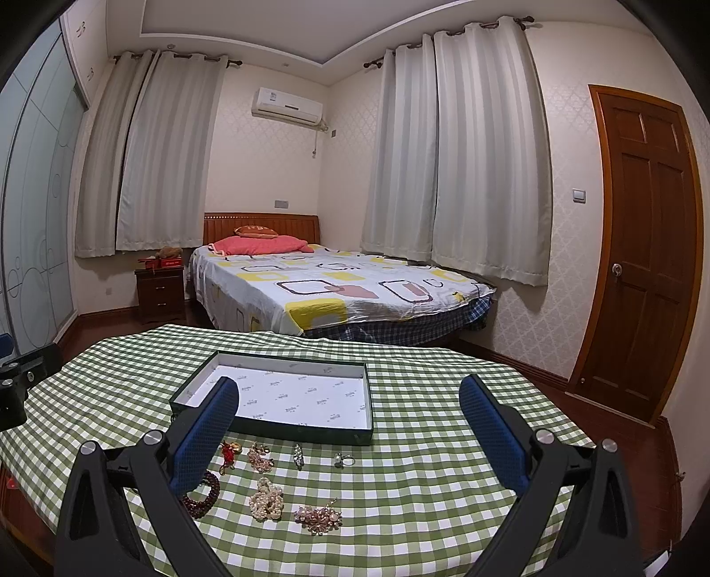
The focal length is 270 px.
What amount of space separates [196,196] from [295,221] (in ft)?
3.90

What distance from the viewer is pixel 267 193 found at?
9.102ft

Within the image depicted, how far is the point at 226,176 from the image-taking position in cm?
242.3

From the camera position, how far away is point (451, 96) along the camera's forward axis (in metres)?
1.51

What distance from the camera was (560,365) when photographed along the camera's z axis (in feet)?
4.27

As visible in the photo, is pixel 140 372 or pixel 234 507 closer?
pixel 234 507

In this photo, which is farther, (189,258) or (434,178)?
(189,258)

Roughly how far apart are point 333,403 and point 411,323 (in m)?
0.76

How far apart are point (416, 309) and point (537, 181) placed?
3.689ft

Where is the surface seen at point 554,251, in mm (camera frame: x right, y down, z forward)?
(1270, -322, 1285)

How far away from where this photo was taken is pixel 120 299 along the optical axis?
77.30 inches

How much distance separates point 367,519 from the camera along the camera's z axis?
23.5cm

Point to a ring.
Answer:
(346, 460)

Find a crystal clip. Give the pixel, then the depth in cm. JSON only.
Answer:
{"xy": [297, 456], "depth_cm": 32.7}

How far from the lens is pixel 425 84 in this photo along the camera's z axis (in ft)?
5.41

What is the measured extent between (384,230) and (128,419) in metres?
2.24

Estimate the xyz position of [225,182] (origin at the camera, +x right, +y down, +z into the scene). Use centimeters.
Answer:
(-126.4, -126.3, 243.0)

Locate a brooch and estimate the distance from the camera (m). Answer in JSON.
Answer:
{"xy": [319, 518], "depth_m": 0.232}

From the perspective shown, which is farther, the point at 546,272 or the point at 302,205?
the point at 302,205

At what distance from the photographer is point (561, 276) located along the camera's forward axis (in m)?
1.27

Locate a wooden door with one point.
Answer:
(644, 249)
